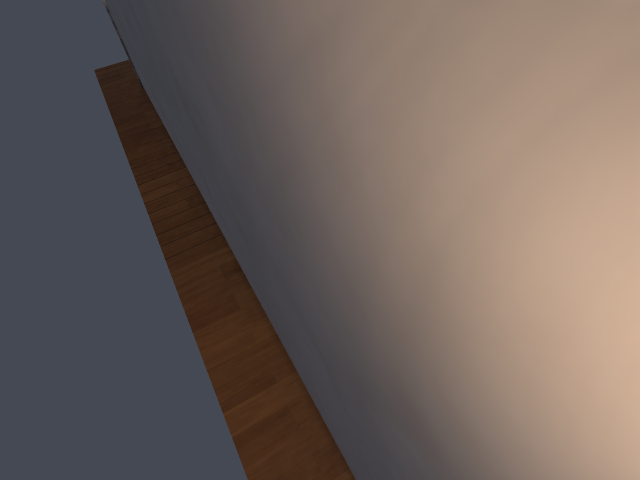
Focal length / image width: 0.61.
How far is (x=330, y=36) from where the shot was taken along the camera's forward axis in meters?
0.310

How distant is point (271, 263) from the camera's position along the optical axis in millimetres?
1181

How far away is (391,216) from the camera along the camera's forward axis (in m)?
0.348

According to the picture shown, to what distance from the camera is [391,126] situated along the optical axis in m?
0.287

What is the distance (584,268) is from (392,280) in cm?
22.6

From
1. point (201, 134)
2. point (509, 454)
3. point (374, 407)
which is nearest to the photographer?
point (509, 454)

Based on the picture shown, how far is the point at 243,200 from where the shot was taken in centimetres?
114.0

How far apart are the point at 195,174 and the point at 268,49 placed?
7.828 feet

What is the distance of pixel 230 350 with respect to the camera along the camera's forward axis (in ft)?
7.228

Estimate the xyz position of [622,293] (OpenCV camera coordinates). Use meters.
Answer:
(0.136, 0.024, 0.178)

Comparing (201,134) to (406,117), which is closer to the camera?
(406,117)

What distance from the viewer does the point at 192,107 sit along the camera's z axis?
127.3 cm

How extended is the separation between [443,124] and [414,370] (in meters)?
0.322

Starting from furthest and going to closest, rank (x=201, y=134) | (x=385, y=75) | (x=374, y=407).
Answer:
(x=201, y=134), (x=374, y=407), (x=385, y=75)

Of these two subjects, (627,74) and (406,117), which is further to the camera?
(406,117)

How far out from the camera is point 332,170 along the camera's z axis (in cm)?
42.6

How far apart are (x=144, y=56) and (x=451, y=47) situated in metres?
2.452

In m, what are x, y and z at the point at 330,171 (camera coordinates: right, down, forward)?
(0.011, -0.075, 0.433)

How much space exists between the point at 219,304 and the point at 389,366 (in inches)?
78.85

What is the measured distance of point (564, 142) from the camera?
172 millimetres

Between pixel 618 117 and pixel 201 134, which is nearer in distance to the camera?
pixel 618 117

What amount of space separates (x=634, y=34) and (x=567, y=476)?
0.934ft

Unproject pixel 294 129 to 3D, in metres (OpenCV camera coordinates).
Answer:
(-0.031, -0.134, 0.480)
